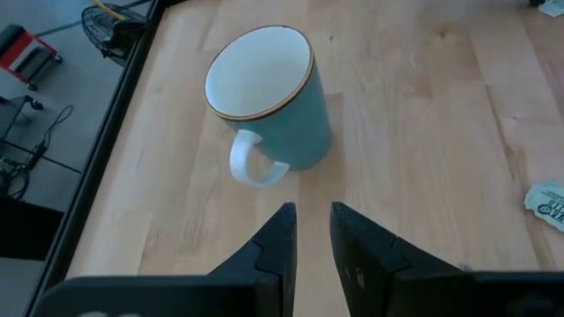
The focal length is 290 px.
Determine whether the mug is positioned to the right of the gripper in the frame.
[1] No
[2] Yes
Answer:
1
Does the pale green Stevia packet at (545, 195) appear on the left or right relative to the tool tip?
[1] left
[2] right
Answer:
2
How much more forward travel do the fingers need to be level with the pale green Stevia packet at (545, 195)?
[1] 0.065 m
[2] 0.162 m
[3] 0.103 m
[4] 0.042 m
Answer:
3
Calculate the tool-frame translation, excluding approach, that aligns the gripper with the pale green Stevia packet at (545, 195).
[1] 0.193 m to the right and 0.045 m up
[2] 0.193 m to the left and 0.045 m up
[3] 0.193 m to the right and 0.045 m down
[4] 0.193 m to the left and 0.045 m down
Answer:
3
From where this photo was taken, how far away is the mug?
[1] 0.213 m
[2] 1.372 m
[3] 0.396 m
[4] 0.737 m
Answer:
1
